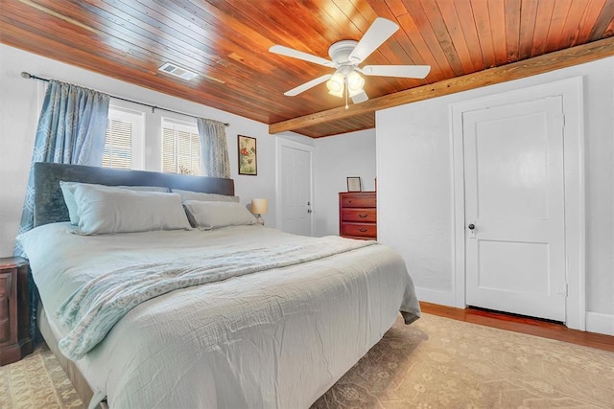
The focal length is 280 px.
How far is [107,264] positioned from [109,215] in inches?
37.3

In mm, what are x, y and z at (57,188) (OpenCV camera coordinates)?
(-2087, -136, 2352)

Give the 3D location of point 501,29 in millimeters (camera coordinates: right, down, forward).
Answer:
(1472, -1331, 2135)

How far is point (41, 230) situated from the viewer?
81.8 inches

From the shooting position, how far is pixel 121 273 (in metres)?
1.16

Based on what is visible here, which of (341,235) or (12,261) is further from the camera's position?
(341,235)

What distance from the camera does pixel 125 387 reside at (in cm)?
74

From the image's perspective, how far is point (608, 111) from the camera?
7.67 ft

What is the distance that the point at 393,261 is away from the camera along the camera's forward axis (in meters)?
2.04

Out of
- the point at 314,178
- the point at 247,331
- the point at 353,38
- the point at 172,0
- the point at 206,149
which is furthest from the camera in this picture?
the point at 314,178

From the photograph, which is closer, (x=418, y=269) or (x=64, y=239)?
(x=64, y=239)

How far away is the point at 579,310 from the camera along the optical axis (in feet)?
7.92

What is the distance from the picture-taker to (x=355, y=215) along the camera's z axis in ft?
14.4

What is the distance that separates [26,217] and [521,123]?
4449 mm

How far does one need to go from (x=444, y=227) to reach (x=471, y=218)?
10.8 inches

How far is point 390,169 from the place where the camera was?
3451 millimetres

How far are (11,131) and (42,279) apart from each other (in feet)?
5.39

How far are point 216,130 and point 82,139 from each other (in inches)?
57.6

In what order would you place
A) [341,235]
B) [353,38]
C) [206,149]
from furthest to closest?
[341,235] > [206,149] > [353,38]

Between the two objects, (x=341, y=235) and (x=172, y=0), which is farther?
(x=341, y=235)

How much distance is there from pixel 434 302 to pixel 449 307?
17 centimetres

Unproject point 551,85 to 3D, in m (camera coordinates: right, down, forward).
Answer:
(2.20, -1.07, 2.54)

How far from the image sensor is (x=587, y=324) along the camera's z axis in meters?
2.39
